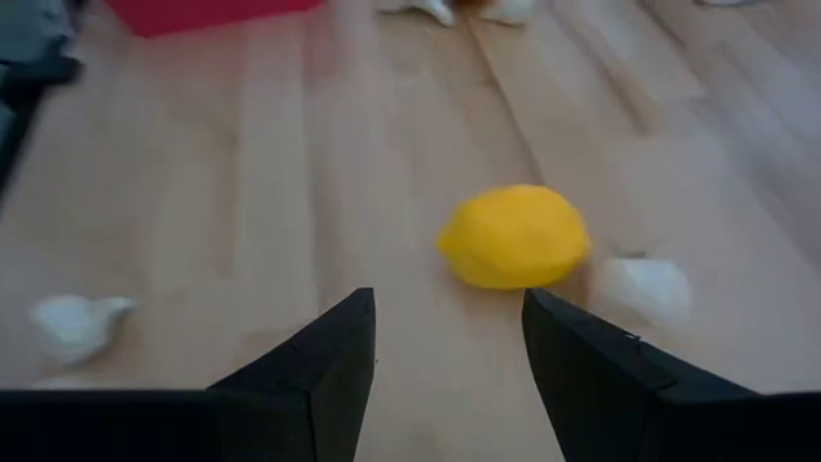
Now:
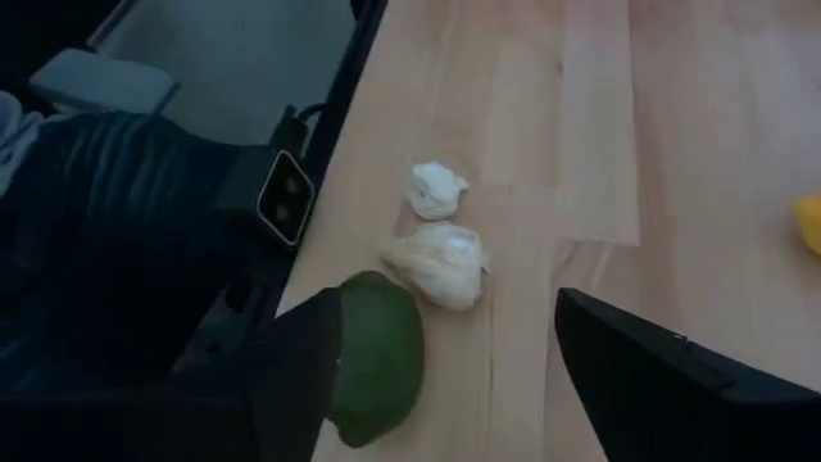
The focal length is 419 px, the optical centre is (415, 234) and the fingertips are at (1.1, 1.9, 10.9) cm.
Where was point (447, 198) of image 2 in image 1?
[72, 339]
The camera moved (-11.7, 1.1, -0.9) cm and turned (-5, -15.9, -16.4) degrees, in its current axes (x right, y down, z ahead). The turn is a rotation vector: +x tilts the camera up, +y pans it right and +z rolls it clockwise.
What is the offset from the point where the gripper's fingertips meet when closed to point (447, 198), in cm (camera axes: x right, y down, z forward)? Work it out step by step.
Same point in image 1: (72, 339)
Lens distortion: small
With the camera's turn undone = (72, 339) rotated by (5, 15.9, 16.4) degrees = (227, 219)
Disparity in x = 227 - 447 = -220 px
Pixels from centre = 227 - 415 = -188 px
Depth = (focal length × move right - pixels from centre × move ahead) / disparity = (419 × (-11.7) - (-188) × (-0.9)) / (-220) = (-4902.3 - 169.2) / (-220) = -5071.5 / (-220) = 23.1 cm
Right of the camera = (x - centre x) × depth / focal length = (447 - 415) × 23.1 / 419 = 1.8 cm
Down from the camera = (y - centre y) × depth / focal length = (198 - 234) × 23.1 / 419 = -2.0 cm
From the fingertips = (right, down, depth) - fingertips = (1.8, -2.0, 23.1) - (1.1, 1.9, 10.9) = (0.7, -3.9, 12.2) cm
Between the fingers? no
